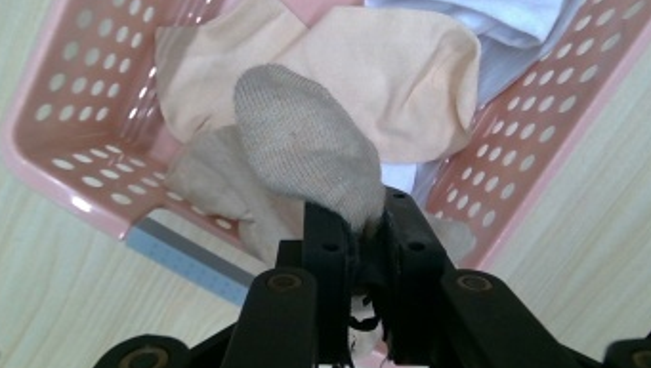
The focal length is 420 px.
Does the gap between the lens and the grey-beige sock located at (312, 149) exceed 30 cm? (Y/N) N
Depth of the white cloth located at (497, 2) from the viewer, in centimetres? 20.6 cm
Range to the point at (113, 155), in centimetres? 22.4 cm
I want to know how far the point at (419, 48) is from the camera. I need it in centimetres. 21.6 cm
